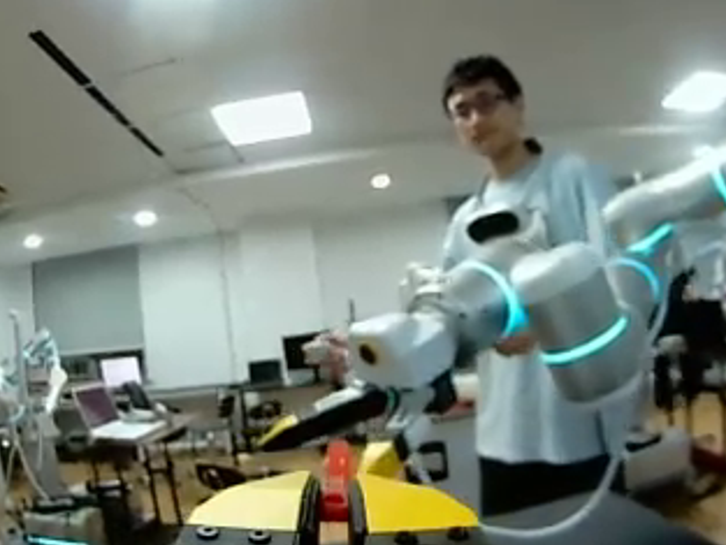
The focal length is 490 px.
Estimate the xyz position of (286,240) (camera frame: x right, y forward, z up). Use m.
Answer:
(-0.774, 4.942, 0.328)

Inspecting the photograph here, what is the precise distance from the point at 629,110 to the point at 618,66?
100.3 centimetres

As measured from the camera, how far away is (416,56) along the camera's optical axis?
270.7cm

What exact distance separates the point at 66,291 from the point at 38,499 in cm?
331.6

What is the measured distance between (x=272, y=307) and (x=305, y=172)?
1484 millimetres

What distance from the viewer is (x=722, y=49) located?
8.919ft

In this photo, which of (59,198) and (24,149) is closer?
(24,149)

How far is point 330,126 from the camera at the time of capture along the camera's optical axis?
3.51m

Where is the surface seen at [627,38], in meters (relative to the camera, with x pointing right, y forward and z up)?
(1.747, 2.613, 1.514)

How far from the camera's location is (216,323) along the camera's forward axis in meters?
4.82

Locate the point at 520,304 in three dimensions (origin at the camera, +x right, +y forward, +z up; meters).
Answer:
(0.167, 0.503, -0.035)

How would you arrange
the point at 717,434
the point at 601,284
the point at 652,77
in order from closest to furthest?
the point at 601,284, the point at 717,434, the point at 652,77

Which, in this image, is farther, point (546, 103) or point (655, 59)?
point (546, 103)

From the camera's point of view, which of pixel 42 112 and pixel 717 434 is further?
pixel 717 434

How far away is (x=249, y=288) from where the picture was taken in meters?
4.87

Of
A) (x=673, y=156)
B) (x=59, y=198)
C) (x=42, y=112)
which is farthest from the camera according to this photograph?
(x=673, y=156)

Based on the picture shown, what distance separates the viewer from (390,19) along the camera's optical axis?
2.30 m

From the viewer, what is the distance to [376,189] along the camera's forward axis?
478.9 centimetres

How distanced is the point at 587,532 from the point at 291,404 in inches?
173.61

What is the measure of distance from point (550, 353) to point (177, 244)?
492.5 cm

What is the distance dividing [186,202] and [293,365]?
73.08 inches

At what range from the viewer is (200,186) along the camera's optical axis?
3961 mm

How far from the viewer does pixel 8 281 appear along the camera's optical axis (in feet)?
15.88
